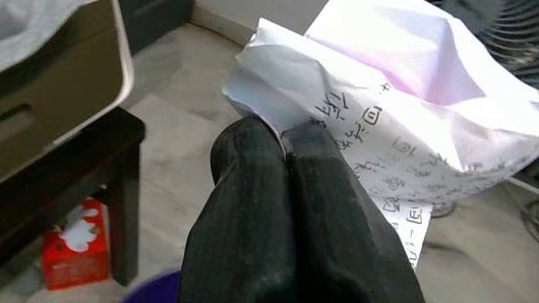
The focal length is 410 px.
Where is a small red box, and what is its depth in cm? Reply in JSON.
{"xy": [74, 255], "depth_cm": 74.1}
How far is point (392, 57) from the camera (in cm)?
10.5
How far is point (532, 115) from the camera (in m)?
0.096
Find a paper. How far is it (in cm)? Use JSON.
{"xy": [431, 123], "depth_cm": 9.5}
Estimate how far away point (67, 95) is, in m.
0.383
